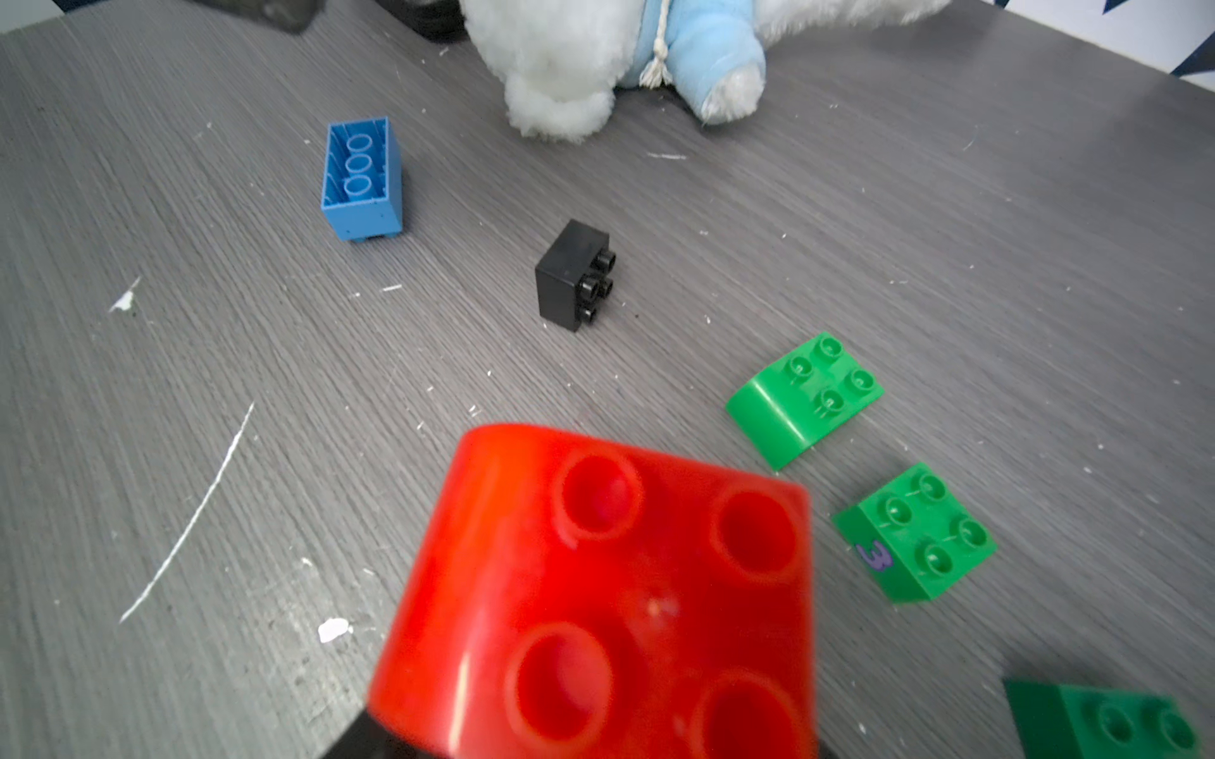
What depth does the camera see the blue eight-stud lego brick at (x=361, y=193) at?
A) 0.21 m
B) 0.15 m
A
Measure the blue eight-stud lego brick at (x=361, y=193) to the green square brick at (x=816, y=388), straight line.
A) 0.22 m
B) 0.14 m
A
Depth of the green square brick at (x=816, y=388) from the viewer?
A) 0.16 m
B) 0.34 m
C) 0.73 m
A
From end to end, how long is the green square brick at (x=816, y=388)?
A) 0.03 m
B) 0.08 m
C) 0.05 m
D) 0.02 m
C
